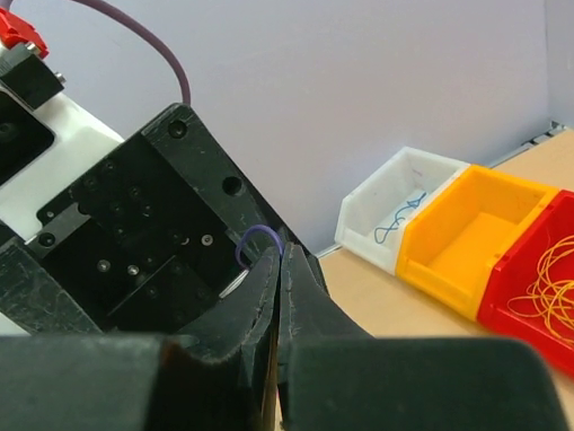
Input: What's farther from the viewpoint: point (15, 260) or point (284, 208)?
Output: point (284, 208)
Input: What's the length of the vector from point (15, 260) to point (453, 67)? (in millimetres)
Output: 631
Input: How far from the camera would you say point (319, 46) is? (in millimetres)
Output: 572
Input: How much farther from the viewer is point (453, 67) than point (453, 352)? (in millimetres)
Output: 606
